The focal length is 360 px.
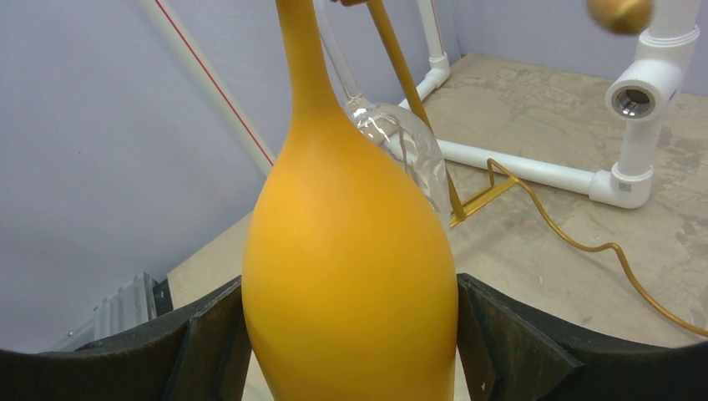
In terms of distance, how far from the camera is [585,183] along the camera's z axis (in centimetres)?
38.7

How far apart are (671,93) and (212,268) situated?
58.0 centimetres

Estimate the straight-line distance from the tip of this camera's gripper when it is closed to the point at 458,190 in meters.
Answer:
0.363

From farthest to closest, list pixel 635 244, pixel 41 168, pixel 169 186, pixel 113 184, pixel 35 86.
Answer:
1. pixel 169 186
2. pixel 113 184
3. pixel 41 168
4. pixel 35 86
5. pixel 635 244

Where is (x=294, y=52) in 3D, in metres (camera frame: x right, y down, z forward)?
(-0.016, -0.036, 0.086)

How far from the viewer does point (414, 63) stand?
694 mm

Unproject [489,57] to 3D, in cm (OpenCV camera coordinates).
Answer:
(24.4, -28.1, 68.3)

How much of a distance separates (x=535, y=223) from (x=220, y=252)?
46.4cm

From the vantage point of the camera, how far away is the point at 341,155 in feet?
0.306

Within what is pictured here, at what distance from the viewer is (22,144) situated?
0.460 meters

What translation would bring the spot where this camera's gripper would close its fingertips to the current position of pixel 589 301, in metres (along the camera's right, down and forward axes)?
(0.212, 0.061, 0.181)

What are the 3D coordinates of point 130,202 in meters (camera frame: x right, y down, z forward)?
(-0.357, -0.005, 0.557)

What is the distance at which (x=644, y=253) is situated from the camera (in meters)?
0.339

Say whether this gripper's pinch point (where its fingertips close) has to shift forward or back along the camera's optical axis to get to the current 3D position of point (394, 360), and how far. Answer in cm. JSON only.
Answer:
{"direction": "back", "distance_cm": 5.2}

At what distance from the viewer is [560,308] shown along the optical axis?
0.335 metres

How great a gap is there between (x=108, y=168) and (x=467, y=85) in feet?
1.946

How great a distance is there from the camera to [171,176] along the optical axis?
57.1cm

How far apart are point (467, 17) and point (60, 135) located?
0.685m

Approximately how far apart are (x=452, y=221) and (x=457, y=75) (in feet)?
1.307

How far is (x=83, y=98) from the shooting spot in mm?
472

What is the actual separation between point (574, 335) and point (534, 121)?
20.01 inches

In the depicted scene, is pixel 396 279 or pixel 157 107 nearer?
pixel 396 279

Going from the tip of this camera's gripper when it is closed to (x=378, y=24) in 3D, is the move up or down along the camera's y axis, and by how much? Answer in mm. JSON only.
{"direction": "up", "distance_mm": 149}

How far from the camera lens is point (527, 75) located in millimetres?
600

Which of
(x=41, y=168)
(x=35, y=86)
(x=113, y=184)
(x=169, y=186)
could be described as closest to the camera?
(x=35, y=86)

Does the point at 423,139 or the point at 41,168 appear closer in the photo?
the point at 423,139
